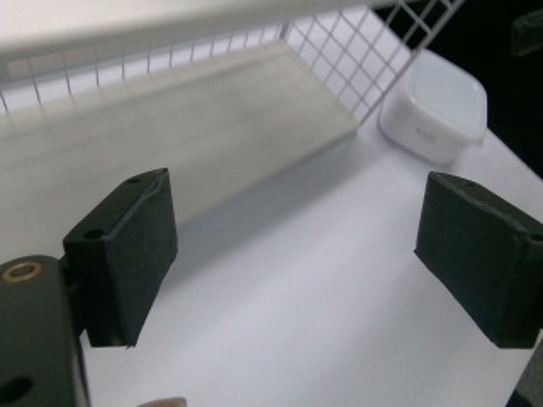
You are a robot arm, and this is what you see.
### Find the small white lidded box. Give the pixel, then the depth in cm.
433,105, 41 cm

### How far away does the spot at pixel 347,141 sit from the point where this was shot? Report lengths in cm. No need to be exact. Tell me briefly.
About 43 cm.

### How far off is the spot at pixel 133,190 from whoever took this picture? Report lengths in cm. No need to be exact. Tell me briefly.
9 cm, roughly.

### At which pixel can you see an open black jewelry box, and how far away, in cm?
The camera can't see the open black jewelry box from here.

